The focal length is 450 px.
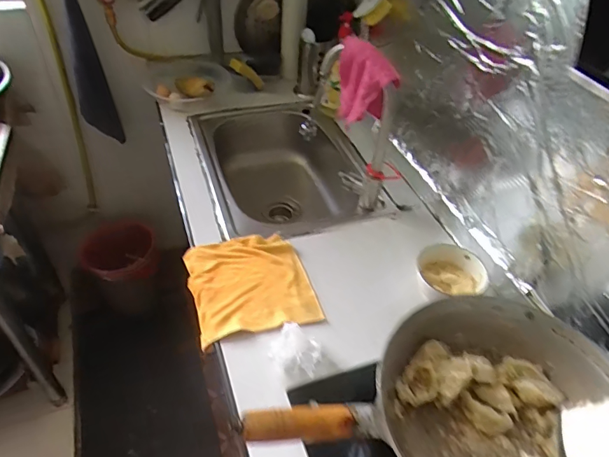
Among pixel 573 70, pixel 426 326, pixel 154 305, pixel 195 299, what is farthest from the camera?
pixel 154 305

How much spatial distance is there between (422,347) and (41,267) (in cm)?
126.4

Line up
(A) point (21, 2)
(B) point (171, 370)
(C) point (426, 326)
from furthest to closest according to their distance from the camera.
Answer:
(B) point (171, 370), (A) point (21, 2), (C) point (426, 326)

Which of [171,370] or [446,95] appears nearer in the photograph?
[446,95]

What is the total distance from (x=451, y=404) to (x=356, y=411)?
20.4cm

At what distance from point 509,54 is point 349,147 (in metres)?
0.569

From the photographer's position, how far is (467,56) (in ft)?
2.634

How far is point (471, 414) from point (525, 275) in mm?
300

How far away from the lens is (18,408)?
136.9cm

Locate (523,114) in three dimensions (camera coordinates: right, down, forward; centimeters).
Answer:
(35.5, -18.5, 73.4)

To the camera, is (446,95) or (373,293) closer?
(446,95)

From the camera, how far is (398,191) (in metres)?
1.026

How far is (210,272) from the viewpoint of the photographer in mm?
849

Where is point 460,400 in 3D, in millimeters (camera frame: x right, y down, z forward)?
(211, 233, 613)

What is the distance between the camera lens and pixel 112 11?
1.162m

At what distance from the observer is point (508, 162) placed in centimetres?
78.6

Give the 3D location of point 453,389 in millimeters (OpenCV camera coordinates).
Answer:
(196, 212, 598)

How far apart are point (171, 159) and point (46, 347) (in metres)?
0.703

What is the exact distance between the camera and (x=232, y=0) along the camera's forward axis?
3.787ft

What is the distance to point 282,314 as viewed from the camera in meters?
0.787

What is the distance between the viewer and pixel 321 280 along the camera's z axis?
96.5 cm

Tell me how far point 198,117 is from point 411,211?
625mm

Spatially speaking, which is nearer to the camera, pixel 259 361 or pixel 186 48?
pixel 259 361
